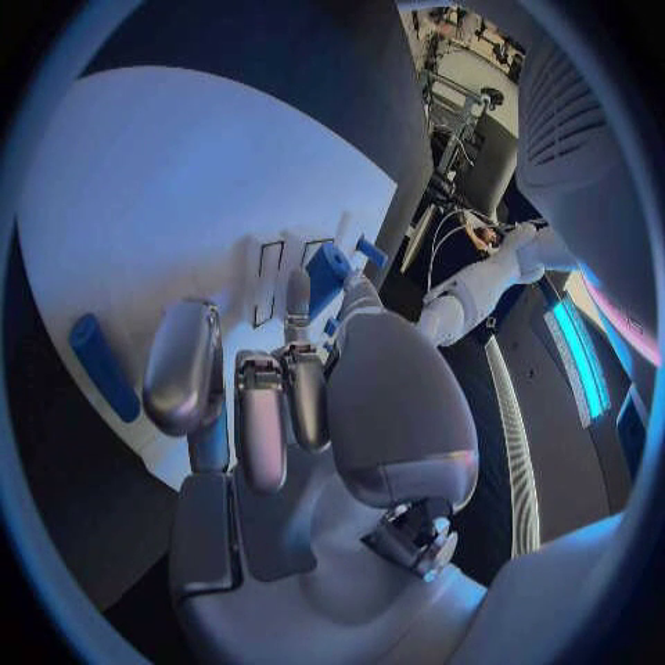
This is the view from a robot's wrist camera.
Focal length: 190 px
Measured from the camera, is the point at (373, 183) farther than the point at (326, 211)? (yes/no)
yes

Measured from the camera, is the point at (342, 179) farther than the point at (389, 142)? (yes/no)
no

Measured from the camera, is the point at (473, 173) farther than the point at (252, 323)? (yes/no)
yes

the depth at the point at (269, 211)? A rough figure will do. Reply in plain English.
Looks like 105 mm.

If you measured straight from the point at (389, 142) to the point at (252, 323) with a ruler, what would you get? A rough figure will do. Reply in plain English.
Approximately 228 mm.

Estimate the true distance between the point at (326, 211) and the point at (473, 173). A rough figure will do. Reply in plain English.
Around 1472 mm.

